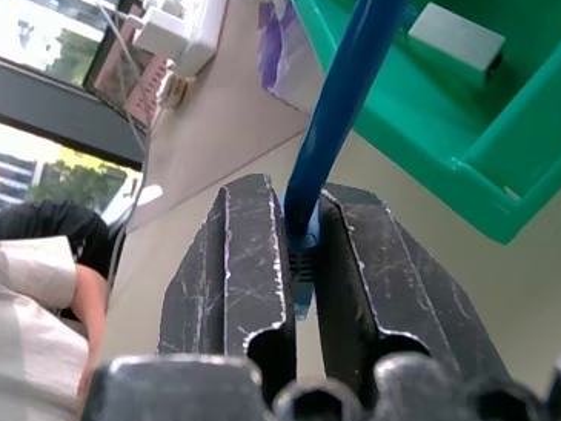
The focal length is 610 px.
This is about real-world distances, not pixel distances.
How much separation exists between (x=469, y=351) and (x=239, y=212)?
0.111ft

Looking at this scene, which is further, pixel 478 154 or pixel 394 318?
pixel 478 154

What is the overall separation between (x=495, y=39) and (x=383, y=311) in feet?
0.578

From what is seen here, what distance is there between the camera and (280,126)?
0.442 metres

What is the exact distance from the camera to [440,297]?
0.070 m

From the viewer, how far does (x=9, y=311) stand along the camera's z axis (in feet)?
2.882

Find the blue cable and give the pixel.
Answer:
(378, 33)

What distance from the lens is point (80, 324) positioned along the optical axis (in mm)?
946

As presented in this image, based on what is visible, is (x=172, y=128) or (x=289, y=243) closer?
(x=289, y=243)

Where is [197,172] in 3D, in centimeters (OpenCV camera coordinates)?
(-8.2, -3.8, 59.7)

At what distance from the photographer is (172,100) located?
75.4 cm

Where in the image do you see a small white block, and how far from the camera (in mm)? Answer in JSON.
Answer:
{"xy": [454, 39], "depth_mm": 220}

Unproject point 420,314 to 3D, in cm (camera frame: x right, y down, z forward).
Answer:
(1.5, 1.1, 6.7)

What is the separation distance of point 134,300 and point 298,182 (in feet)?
2.102

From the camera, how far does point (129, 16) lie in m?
0.663

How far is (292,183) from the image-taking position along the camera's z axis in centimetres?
8.6

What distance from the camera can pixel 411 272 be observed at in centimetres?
7.3

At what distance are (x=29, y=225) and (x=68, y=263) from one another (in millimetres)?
187

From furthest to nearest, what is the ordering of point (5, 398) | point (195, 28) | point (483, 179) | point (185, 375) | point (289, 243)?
point (5, 398)
point (195, 28)
point (483, 179)
point (289, 243)
point (185, 375)
